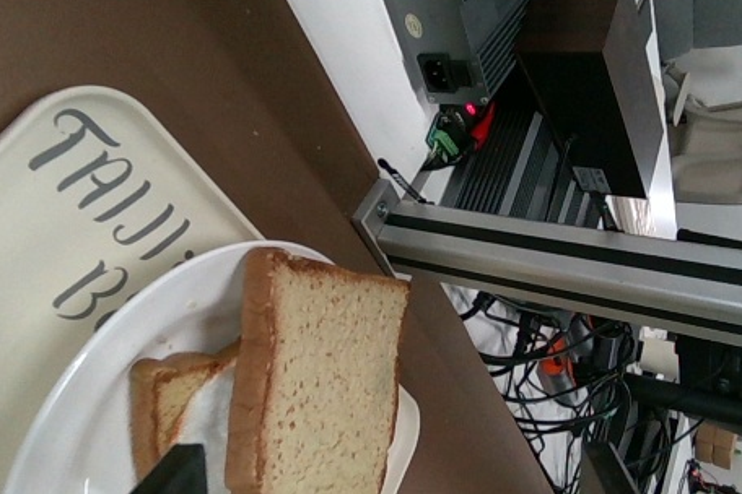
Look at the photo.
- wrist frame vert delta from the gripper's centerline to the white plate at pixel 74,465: 2 in down
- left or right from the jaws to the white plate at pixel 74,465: left
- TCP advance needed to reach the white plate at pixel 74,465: 4 in
